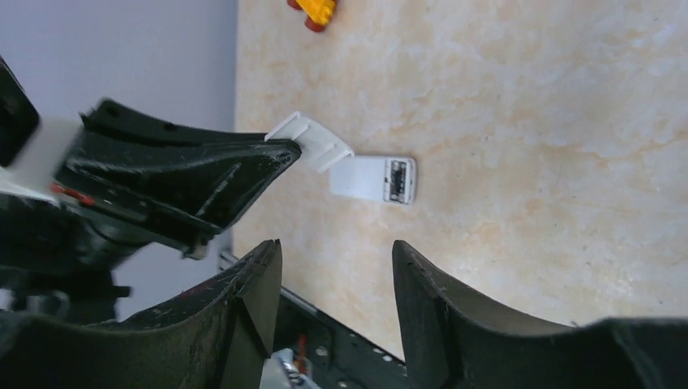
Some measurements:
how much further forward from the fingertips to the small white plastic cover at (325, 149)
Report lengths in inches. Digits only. 3.4
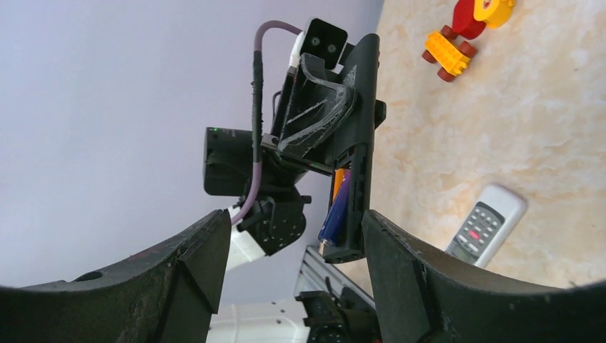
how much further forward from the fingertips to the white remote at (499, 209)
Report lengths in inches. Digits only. 5.2
